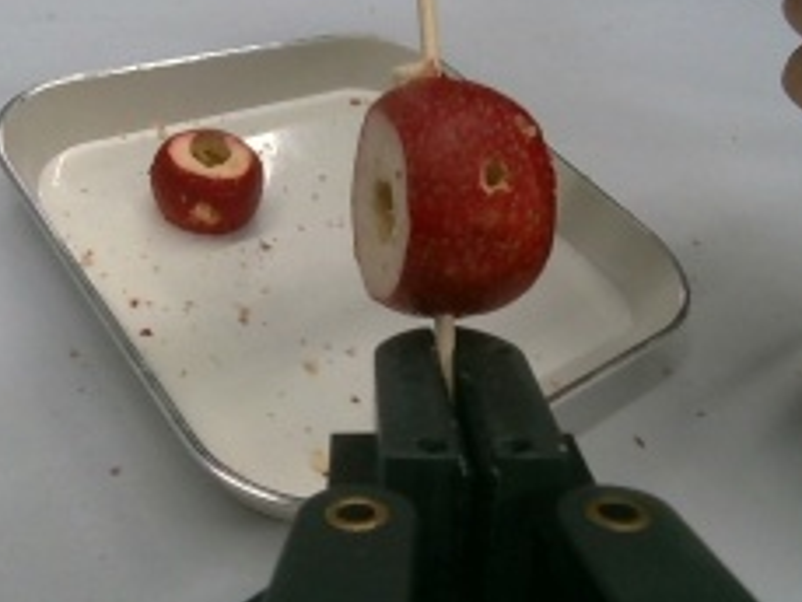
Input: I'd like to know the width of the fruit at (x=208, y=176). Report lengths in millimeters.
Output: 28 mm
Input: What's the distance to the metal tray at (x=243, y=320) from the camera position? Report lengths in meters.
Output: 0.186 m
